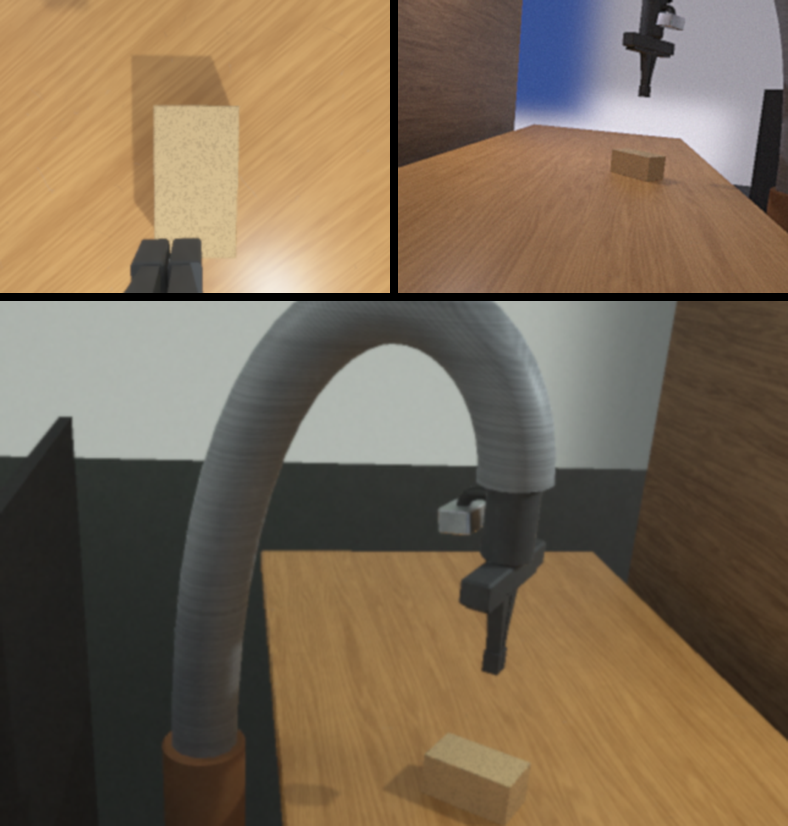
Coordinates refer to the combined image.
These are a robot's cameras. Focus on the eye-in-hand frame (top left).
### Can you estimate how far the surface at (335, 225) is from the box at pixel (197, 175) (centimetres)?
12.7

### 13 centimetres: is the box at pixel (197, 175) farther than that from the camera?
Yes.

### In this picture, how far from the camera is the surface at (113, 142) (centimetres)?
29.4

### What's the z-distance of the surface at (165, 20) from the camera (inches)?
11.4

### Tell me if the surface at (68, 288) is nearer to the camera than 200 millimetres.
No.

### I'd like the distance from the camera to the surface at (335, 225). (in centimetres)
30.0

